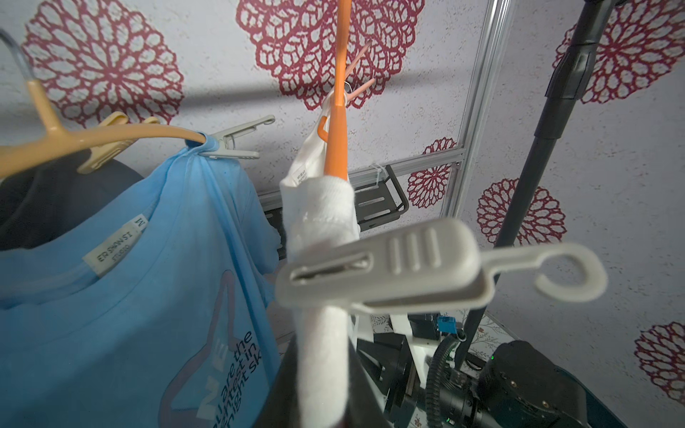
Query: Of the two, pixel (169, 163) and pixel (226, 202), which one is farther back?
Result: Pixel (226, 202)
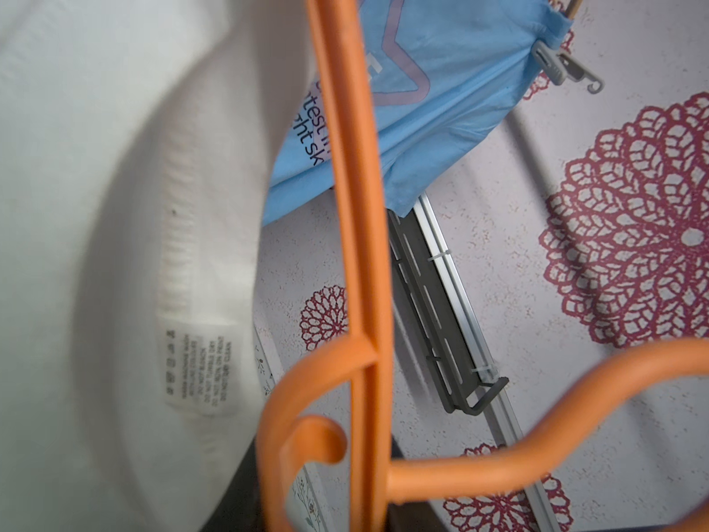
Query: Of the two, pixel (70, 130) and pixel (398, 207), which one is farther back?
Result: Pixel (398, 207)
